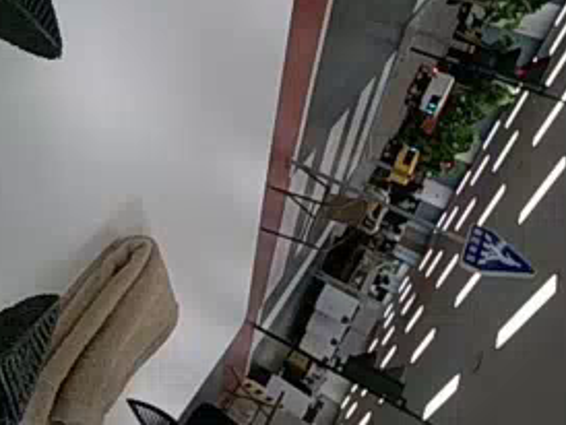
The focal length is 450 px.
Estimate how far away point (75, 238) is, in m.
0.354
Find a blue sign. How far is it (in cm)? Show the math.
Location: (494, 252)
Edge pixels: (465, 244), (529, 266)
Size in the image = √((529 - 465)² + (266 - 244)²) = 68 px
True size ≈ 45.1 cm
Distance = focal length × true size / size in the image = 450 × 45.1 / 68 = 298.5 cm
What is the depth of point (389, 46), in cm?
528.1
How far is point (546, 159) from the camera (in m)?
6.440
